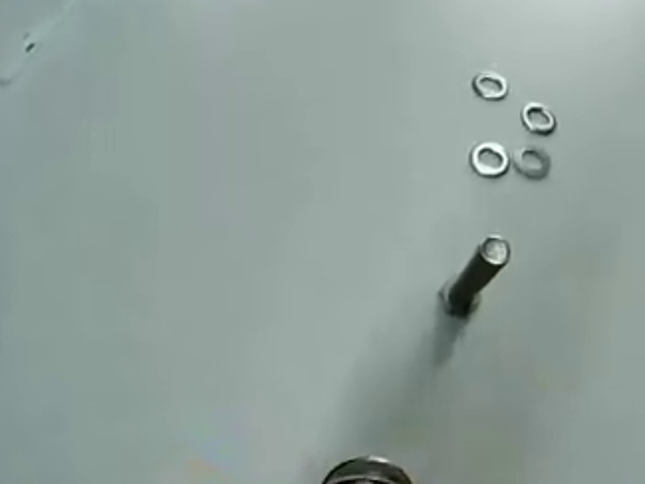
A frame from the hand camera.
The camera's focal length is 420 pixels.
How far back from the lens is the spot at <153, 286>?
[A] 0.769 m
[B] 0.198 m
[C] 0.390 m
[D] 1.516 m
B
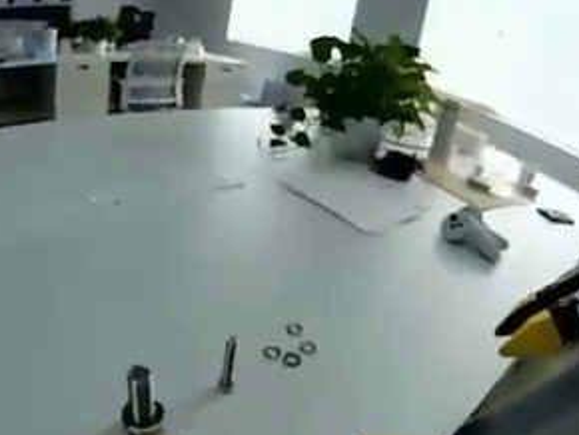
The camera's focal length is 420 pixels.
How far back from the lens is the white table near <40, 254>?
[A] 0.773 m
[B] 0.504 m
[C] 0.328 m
B
